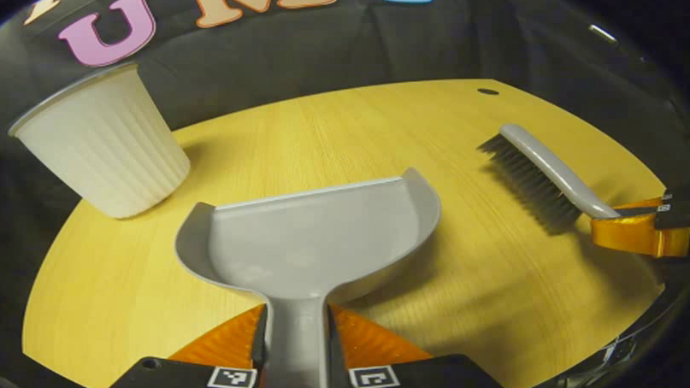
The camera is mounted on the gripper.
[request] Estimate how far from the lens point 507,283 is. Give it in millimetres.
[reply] 161 mm
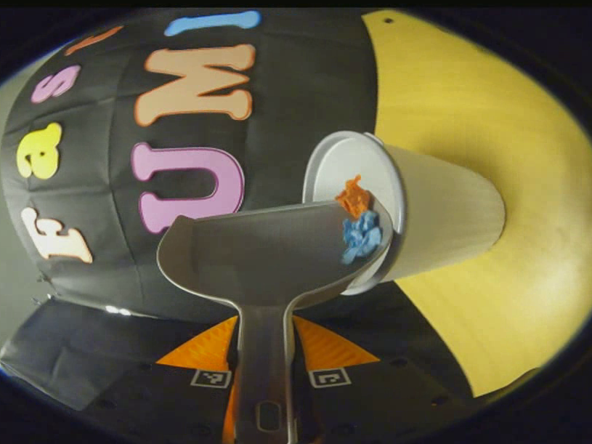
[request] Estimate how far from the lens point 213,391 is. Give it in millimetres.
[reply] 51 mm
